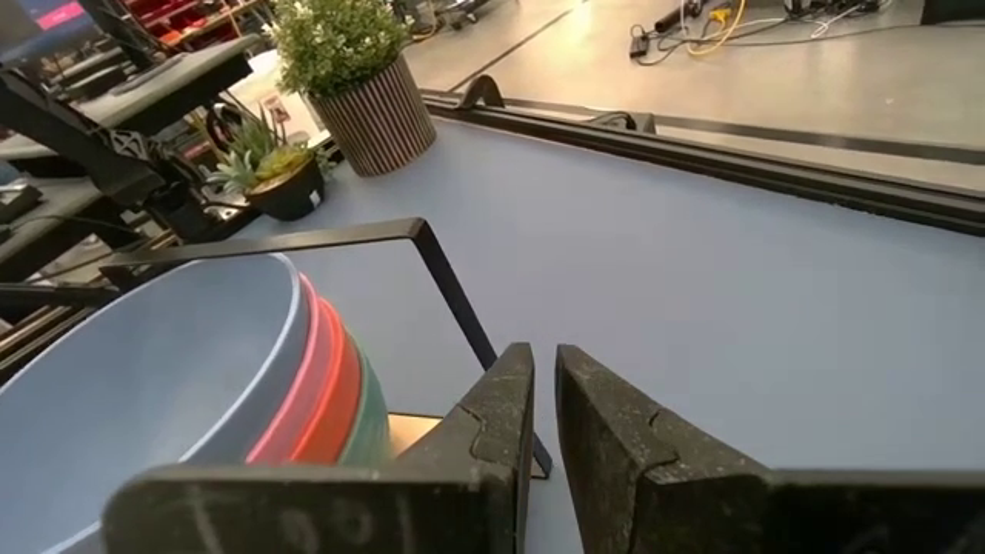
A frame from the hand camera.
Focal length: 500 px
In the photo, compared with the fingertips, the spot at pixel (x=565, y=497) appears lower.
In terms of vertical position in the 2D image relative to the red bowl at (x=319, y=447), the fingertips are further up.
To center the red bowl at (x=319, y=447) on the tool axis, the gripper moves 7.5 cm to the left and 6.2 cm down.
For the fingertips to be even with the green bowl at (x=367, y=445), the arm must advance 7.0 cm.
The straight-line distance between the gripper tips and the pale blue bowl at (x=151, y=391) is 23.6 cm.
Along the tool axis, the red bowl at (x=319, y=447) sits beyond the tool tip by 4.9 cm.
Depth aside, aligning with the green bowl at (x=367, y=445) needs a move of 6.5 cm to the left and 7.9 cm down.
